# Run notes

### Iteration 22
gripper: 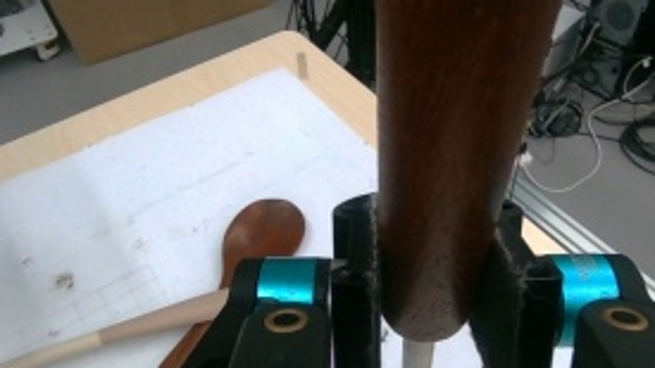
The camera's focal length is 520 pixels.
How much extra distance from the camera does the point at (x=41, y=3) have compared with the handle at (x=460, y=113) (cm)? 197.7 centimeters.
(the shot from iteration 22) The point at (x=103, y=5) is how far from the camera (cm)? It's roughly 182.1 centimeters from the lens.

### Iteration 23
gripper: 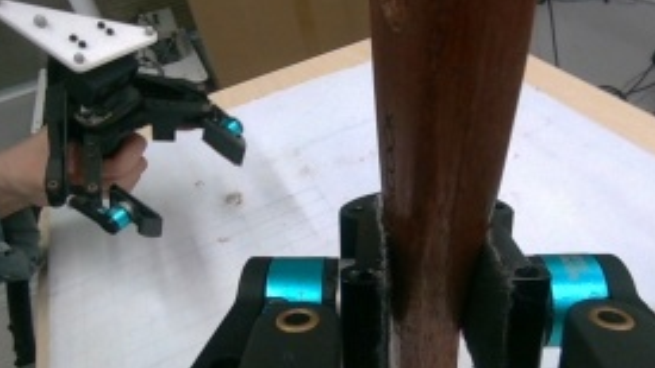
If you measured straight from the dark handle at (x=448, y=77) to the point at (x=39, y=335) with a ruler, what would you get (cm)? ~43.4 centimeters
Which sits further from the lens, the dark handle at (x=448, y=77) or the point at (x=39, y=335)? The point at (x=39, y=335), by depth.
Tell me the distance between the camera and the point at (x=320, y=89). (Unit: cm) The depth is 63.6 centimeters.
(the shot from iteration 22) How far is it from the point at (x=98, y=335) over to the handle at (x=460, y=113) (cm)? The distance is about 43.8 centimeters.
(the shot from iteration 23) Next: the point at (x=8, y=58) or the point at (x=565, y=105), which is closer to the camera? The point at (x=565, y=105) is the nearer one.
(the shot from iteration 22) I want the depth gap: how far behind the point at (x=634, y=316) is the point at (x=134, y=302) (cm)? The point at (x=134, y=302) sits 41.4 centimeters further back.
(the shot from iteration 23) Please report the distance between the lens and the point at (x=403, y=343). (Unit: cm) Looks like 9.3 centimeters.
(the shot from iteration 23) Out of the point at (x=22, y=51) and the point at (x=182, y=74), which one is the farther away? The more distant is the point at (x=22, y=51).
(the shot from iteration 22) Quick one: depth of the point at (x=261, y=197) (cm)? Maybe 55.2 centimeters.
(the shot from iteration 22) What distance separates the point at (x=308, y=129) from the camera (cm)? 62.0 centimeters from the camera.
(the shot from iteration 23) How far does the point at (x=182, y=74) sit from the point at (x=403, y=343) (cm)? Estimated: 213.7 centimeters.
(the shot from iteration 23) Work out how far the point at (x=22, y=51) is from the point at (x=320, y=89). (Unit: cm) Looks like 242.5 centimeters.
